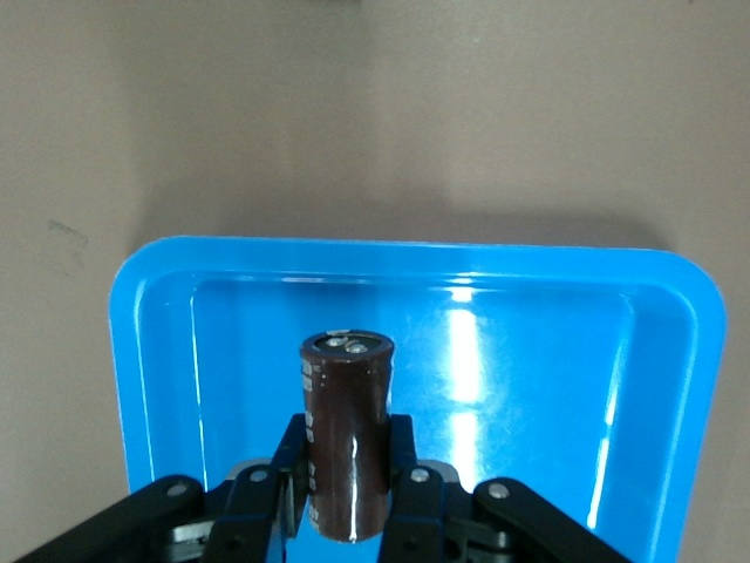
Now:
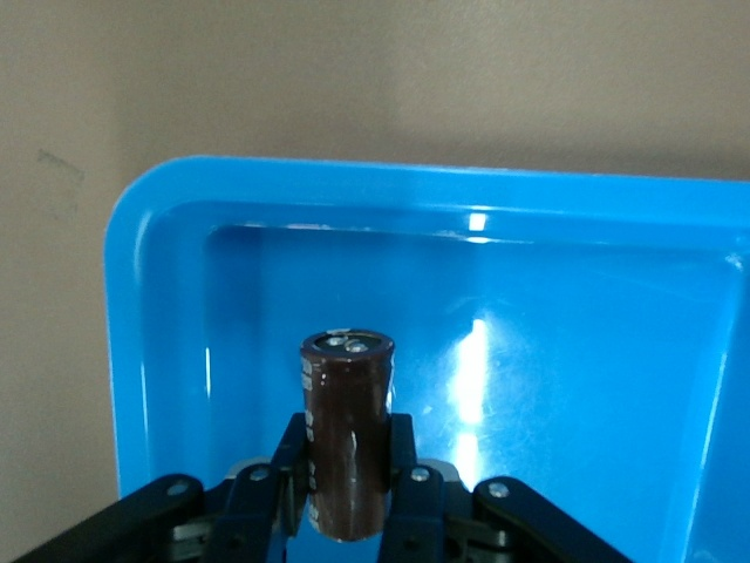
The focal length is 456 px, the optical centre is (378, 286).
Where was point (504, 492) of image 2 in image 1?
on the gripper
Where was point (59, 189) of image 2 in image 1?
[68, 252]
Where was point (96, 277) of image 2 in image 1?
[102, 322]
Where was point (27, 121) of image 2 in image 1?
[39, 197]
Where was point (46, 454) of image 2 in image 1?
[68, 465]
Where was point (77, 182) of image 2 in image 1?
[83, 246]
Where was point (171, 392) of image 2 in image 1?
[169, 416]
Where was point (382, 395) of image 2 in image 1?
on the gripper
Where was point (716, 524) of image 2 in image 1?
[615, 507]
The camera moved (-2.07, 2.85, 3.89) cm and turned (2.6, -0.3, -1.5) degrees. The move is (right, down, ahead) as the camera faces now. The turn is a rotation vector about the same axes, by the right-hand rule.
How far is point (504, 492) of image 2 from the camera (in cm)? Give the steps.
Match in image 1: it moves with the camera, so can't triangulate
Depth by eye: about 10.9 cm
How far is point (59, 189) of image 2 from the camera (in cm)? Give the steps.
Match in image 1: (68, 252)
Lens distortion: small
With the camera's turn undone = (68, 252) rotated by (-2.6, 0.3, 1.5) degrees = (73, 265)
Disparity in y = 265 - 189 = 76 px
Pixels from centre = 265 - 286 = -21 px
Depth = (focal length * move down - pixels from centre * move ahead) / disparity = (456 * 2.85 - (-21) * 3.89) / 76 = (1299.6 - (-81.69)) / 76 = 1381.29 / 76 = 18.2 cm
